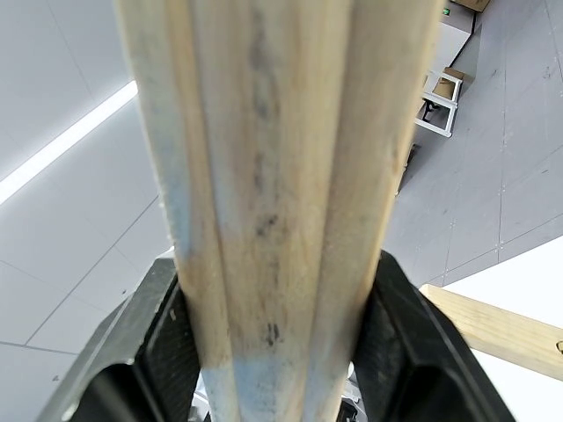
[request] So how far away from us is the spot at pixel [522, 280] in this picture? Report lengths in cm. No need to be exact.
[reply] 43
[request] So how far away from us is the spot at pixel [167, 298] in this picture? Report lengths in cm. No need to be exact.
[reply] 7
[request] So how far away from us is the spot at pixel [525, 299] in this picture? Report lengths in cm. No need to be exact.
[reply] 42
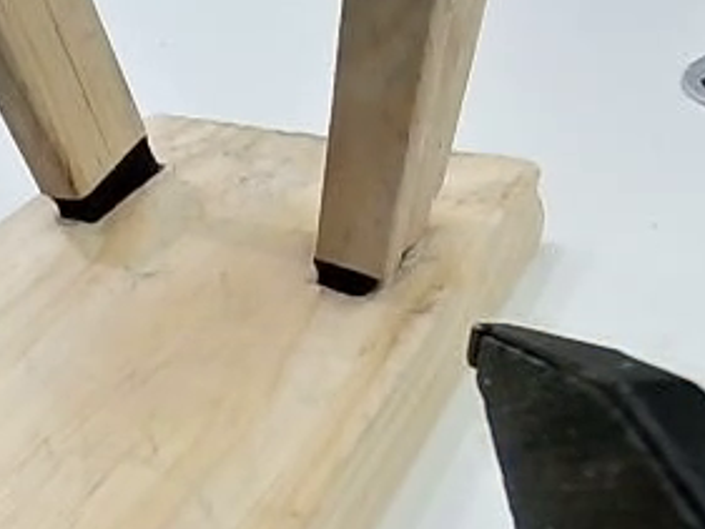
[request] So how far away from us is the spot at pixel [33, 254] in this picture? Report lengths in cm. No need to be exact.
[reply] 21
[request] So how far away from us is the spot at pixel [164, 231] in this picture? Report lengths in cm. No need to be exact.
[reply] 22
[request] So how far away from us is the spot at pixel [332, 399] in this picture? Report lengths in cm. No need to be exact.
[reply] 16
